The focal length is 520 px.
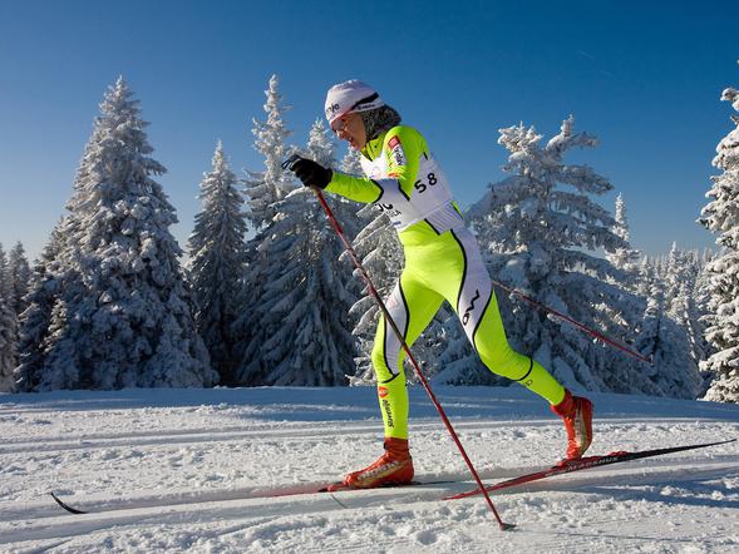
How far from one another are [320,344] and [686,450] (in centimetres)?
2126

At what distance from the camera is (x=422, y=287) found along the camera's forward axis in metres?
3.64

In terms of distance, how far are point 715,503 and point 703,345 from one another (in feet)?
169

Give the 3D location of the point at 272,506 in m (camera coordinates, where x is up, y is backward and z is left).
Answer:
(-1.23, -2.79, 0.52)

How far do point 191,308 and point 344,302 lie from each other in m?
7.24

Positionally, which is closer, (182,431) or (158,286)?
(182,431)

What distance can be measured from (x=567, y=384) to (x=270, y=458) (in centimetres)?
1023

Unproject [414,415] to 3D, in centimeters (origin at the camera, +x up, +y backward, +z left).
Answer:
(-146, -553, -47)

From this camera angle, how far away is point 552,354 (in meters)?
14.6

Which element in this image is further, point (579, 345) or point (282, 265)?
point (282, 265)

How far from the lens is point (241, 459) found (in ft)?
12.2

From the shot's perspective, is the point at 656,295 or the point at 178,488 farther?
the point at 656,295

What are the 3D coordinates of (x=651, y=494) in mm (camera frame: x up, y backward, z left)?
(-1253, -3050, -1624)

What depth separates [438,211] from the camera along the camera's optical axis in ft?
11.2

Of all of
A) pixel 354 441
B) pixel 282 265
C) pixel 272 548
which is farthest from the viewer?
pixel 282 265

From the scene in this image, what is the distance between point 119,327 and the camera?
19792 mm

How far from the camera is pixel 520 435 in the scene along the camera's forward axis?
15.0ft

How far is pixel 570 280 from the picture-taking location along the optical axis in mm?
14633

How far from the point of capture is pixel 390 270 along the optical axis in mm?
19145

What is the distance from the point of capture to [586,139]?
48.2 feet

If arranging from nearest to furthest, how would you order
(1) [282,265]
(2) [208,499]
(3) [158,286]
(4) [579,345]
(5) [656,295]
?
(2) [208,499], (4) [579,345], (3) [158,286], (1) [282,265], (5) [656,295]

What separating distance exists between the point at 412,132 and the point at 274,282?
22328 mm

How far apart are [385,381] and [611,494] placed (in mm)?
1498
